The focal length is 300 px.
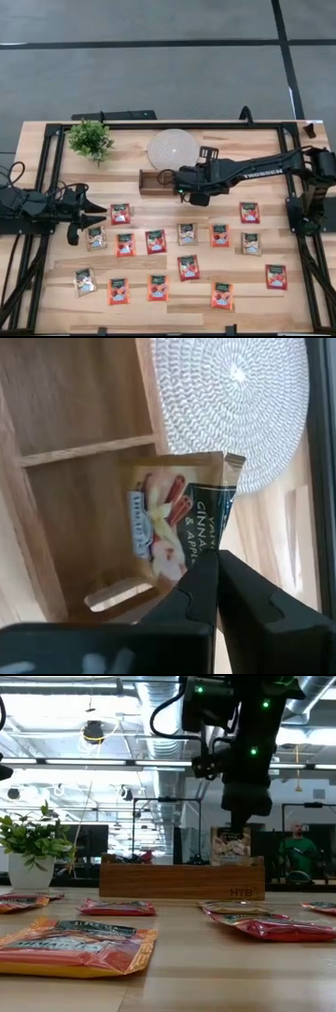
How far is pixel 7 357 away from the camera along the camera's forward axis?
15.9 centimetres

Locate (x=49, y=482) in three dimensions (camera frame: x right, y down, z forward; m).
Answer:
(-0.066, -0.013, 0.176)

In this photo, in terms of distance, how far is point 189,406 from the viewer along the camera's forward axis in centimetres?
21.7

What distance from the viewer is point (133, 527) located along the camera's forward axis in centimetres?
15.0

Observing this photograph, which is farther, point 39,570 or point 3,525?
point 3,525

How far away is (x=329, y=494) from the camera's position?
0.315 metres

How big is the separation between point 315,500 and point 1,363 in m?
0.305

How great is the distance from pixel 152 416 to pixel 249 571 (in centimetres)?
10.2

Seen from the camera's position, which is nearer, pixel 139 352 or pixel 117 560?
pixel 139 352

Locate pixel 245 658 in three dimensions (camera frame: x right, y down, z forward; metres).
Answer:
(0.018, 0.036, 0.071)

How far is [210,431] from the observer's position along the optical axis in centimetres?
22.9

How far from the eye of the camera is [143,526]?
0.470 feet

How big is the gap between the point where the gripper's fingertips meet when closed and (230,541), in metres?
0.159

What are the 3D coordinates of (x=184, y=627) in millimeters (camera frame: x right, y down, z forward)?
(2, 14, 35)

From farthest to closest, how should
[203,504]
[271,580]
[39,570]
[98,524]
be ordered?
[271,580]
[98,524]
[39,570]
[203,504]

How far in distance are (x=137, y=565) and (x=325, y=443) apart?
0.248 meters

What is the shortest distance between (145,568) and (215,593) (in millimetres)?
81

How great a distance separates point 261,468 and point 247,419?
0.044 m

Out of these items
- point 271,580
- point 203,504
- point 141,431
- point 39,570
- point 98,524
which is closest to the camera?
point 203,504

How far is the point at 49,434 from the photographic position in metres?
0.172

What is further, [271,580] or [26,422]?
[271,580]

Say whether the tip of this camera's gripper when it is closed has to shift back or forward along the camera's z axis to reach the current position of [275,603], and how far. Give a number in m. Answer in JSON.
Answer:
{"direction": "back", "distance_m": 0.043}

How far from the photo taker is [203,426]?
0.226 m

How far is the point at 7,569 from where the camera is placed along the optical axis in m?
0.173

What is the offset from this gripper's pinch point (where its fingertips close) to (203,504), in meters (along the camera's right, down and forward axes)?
(-0.004, -0.020, 0.003)

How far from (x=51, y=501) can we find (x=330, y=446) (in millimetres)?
275

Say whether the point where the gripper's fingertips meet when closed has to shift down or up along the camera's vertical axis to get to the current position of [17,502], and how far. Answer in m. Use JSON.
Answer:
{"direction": "up", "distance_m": 0.021}
